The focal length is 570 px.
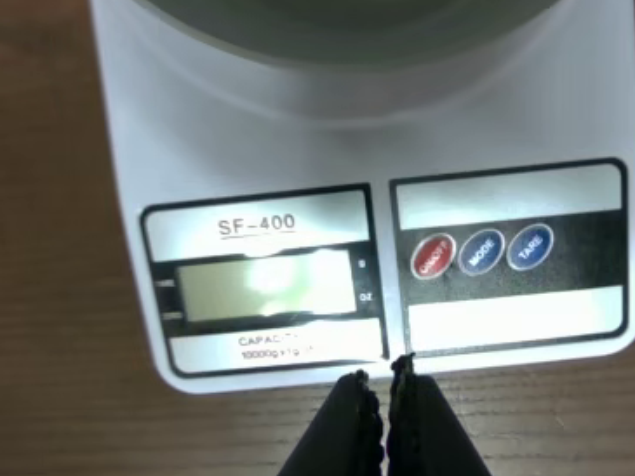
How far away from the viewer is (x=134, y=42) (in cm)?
16.2

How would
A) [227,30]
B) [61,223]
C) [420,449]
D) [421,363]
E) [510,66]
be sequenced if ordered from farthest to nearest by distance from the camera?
[61,223]
[421,363]
[510,66]
[227,30]
[420,449]

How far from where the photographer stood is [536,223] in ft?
0.521

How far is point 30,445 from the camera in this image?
0.211 m

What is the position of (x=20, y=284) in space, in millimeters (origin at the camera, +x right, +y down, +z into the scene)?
(-98, 15, 203)

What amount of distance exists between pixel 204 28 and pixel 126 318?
126mm

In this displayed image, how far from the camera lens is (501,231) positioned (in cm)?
16.1

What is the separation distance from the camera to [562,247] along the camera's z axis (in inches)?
6.29

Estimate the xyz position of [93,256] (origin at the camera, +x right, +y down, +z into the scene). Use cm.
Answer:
(-7.3, 0.6, 19.8)

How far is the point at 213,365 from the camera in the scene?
18.2 centimetres

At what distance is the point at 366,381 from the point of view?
17.8 cm

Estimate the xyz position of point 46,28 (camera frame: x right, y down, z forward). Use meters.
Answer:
(-0.086, -0.067, 0.189)

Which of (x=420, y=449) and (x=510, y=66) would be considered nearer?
(x=420, y=449)

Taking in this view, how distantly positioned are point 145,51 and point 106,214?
0.195ft

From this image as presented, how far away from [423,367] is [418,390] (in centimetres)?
9.2

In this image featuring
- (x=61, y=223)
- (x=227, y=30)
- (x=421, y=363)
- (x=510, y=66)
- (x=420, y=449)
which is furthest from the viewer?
(x=61, y=223)

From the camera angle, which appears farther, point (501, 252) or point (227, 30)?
point (501, 252)

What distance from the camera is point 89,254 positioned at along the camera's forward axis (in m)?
0.198

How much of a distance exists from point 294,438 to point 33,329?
96 millimetres

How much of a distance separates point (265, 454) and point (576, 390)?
0.356ft

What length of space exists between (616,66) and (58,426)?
0.214m

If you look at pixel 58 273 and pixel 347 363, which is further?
pixel 58 273

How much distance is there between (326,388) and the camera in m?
0.196
